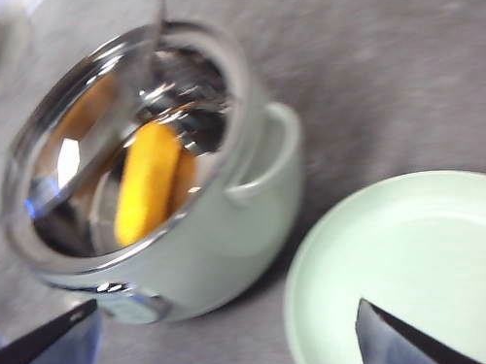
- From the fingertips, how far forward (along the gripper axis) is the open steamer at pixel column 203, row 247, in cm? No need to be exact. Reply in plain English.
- It's 16 cm.
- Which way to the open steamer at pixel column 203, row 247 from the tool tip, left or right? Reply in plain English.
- From what I can see, left.
